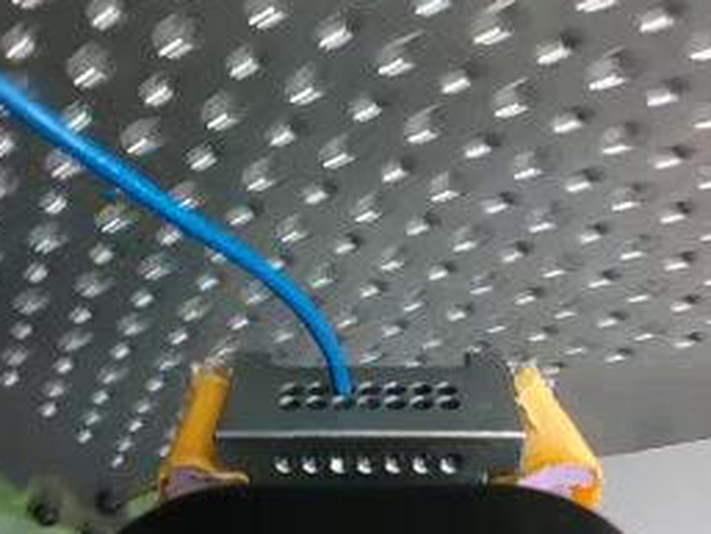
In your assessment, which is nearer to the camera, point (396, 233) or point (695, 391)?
point (396, 233)

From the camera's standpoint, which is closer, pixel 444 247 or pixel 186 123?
pixel 186 123

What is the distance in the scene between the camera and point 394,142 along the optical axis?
0.190 meters

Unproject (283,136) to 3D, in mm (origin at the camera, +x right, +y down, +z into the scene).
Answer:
(-16, -30, 191)

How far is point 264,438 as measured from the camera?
0.352ft

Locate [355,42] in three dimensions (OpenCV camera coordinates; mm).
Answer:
(0, -45, 170)

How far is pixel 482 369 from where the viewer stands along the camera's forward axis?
0.397ft

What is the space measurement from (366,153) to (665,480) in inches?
8.50

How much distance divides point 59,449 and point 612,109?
0.224m

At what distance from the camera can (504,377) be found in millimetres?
119

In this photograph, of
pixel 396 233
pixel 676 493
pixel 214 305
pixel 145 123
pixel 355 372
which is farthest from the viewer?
pixel 676 493

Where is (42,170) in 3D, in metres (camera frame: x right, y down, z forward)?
(-0.073, -0.023, 0.196)

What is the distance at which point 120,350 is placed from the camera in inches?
10.06

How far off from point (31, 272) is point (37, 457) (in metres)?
0.109

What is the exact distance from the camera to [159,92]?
0.180 m

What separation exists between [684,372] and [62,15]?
21.1 centimetres

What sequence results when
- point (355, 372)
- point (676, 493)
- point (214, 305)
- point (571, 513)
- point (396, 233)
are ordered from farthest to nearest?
point (676, 493) > point (214, 305) > point (396, 233) > point (355, 372) > point (571, 513)

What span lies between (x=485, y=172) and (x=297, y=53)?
0.180 feet

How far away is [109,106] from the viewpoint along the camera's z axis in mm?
181

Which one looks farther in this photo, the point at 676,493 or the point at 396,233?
the point at 676,493

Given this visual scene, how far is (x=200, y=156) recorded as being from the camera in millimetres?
195

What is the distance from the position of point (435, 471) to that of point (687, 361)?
18.1 cm

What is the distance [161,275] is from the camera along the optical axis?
8.89 inches
